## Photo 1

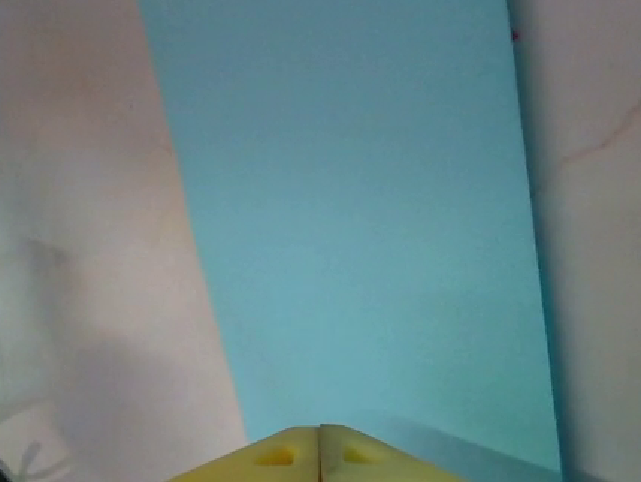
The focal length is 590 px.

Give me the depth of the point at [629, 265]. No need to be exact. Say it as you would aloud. Eighty-one millimetres
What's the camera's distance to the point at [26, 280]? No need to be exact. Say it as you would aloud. Two hundred seventy-seven millimetres
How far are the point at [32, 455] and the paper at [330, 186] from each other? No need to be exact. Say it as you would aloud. Three hundred sixty millimetres
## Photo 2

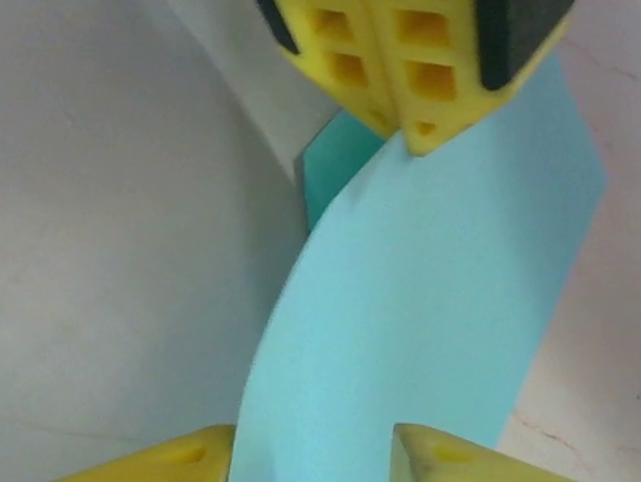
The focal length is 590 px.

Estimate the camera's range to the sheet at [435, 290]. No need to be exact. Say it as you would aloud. One hundred fifty-nine millimetres
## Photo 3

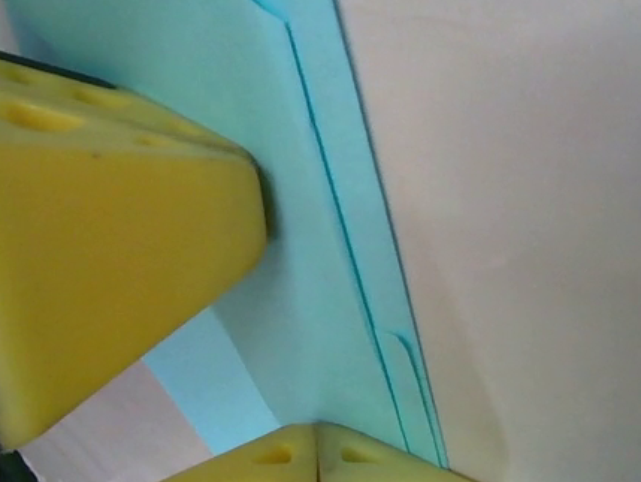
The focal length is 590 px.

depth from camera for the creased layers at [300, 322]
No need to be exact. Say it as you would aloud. Eighty-seven millimetres
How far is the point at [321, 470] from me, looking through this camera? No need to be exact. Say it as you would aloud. Seventy-five millimetres
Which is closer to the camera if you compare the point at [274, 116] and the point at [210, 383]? The point at [274, 116]
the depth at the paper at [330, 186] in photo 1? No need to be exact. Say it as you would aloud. One hundred seventeen millimetres
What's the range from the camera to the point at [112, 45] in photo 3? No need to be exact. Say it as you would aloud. One hundred two millimetres
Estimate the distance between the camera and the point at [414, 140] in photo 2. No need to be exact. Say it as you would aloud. One hundred twenty-seven millimetres
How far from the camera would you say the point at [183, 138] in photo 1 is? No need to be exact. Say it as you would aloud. One hundred forty-nine millimetres
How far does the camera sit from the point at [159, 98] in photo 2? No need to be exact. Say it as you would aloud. One hundred fifty millimetres
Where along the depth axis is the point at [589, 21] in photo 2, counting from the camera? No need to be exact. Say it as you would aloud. Two hundred seventy millimetres
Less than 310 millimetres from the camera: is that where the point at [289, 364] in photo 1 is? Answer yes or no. Yes
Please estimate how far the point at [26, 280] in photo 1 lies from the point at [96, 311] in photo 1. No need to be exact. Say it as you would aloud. Seventy-six millimetres
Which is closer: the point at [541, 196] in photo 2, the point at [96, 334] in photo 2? The point at [96, 334] in photo 2
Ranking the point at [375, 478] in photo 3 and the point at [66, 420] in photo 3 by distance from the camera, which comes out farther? The point at [66, 420] in photo 3
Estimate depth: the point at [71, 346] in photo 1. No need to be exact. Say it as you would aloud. Two hundred fifty-nine millimetres
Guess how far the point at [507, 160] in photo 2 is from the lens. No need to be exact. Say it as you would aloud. One hundred ninety-five millimetres
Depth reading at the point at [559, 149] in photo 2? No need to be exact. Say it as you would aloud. Two hundred twenty-three millimetres
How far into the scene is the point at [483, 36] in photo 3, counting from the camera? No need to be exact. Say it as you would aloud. Fifty-three millimetres
